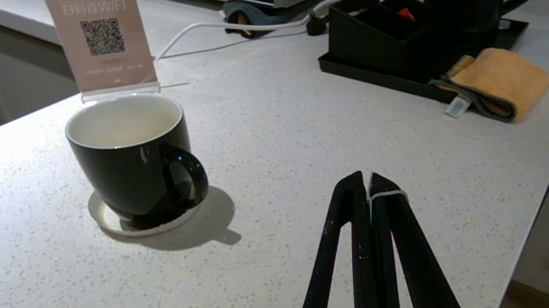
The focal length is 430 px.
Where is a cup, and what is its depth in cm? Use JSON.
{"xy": [129, 158], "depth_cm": 32.4}
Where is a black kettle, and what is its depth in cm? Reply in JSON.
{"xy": [467, 2], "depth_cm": 66.8}
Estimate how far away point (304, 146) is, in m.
0.494
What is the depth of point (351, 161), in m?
0.473
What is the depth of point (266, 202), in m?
0.421
